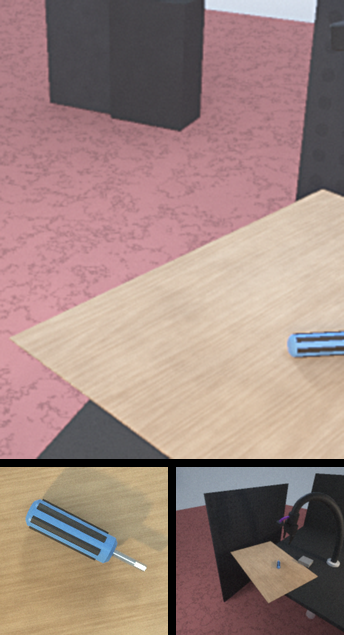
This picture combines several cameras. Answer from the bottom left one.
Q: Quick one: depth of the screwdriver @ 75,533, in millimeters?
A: 293 millimeters.
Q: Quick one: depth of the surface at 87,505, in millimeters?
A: 314 millimeters.
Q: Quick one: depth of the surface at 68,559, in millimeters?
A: 320 millimeters.
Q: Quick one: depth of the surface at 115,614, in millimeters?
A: 324 millimeters.
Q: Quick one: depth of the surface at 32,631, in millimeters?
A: 328 millimeters.
